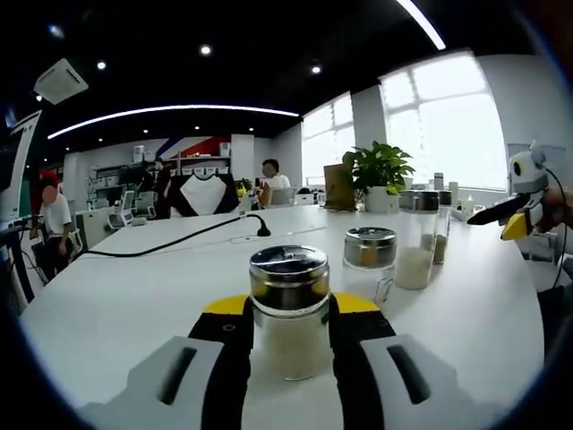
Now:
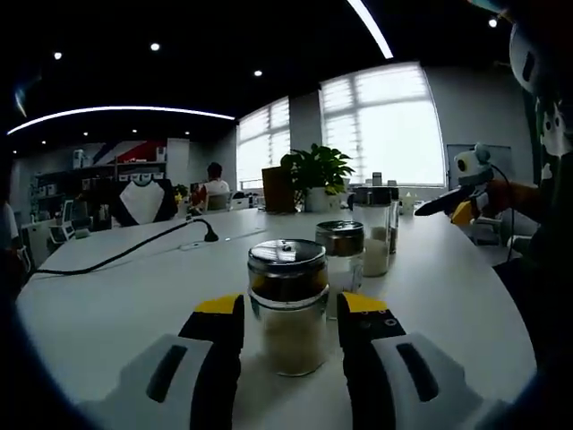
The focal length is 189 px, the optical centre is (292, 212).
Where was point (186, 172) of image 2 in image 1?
[252, 167]
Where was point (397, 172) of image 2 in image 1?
[459, 173]
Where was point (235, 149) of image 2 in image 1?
[300, 145]
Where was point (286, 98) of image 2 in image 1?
[347, 94]
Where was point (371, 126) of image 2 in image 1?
[432, 123]
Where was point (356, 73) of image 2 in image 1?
[412, 67]
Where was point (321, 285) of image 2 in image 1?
[321, 295]
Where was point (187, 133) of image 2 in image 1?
[251, 129]
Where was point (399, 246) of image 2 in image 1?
[447, 257]
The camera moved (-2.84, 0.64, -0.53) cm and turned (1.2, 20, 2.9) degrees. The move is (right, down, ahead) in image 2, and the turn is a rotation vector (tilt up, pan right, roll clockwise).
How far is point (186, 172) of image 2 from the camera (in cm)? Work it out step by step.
Same point in image 1: (252, 167)
Lens distortion: too large to triangulate
Estimated depth ~ 440.3 cm
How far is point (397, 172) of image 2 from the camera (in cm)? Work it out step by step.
Same point in image 1: (459, 173)
Lens distortion: too large to triangulate
Estimated depth ~ 209.2 cm
